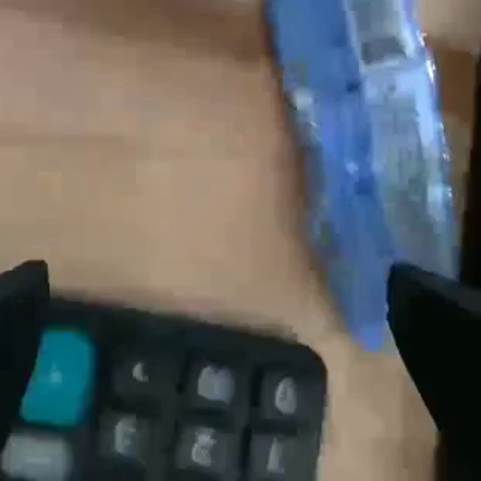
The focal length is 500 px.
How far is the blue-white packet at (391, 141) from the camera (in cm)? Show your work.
Real size ≈ 4.4 cm
Edge pixels: (304, 157), (443, 132)
Apparent size = √((443 − 304)² + (157 − 132)²) = 141 px
Depth = focal length × real size ÷ apparent size = 500 × 4.4 ÷ 141 = 15.6 cm
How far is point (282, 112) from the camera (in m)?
0.164
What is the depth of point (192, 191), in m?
0.161
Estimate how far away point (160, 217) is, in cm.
16.0
